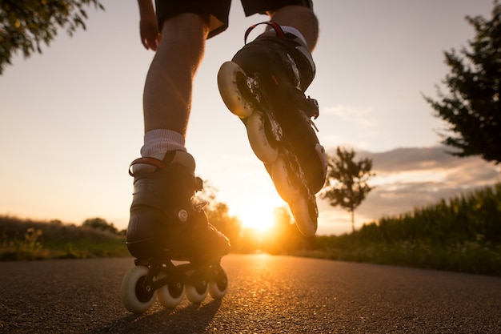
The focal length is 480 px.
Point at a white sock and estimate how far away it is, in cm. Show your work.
Pixel: (162, 142)
Edge pixels: (141, 147), (184, 138)
Size in pixels = sqrt((184 - 141)**2 + (147 - 138)**2) = 44 px
Actual size ~ 7.2 cm
Depth = focal length * actual size / size in pixels = 480 * 7.2 / 44 = 78.5 cm
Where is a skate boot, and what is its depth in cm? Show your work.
Pixel: (278, 117)
Edge pixels: (253, 26), (312, 234)
Size in pixels = sqrt((312 - 253)**2 + (234 - 26)**2) = 216 px
Actual size ~ 33.9 cm
Depth = focal length * actual size / size in pixels = 480 * 33.9 / 216 = 75.3 cm
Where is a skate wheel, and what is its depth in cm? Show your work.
Pixel: (233, 89)
Edge pixels: (225, 62), (242, 118)
Size in pixels = sqrt((242 - 225)**2 + (118 - 62)**2) = 59 px
Actual size ~ 8.2 cm
Depth = focal length * actual size / size in pixels = 480 * 8.2 / 59 = 66.7 cm
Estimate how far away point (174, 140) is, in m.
0.80
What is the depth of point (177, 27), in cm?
85.2
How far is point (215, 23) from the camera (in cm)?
91.4
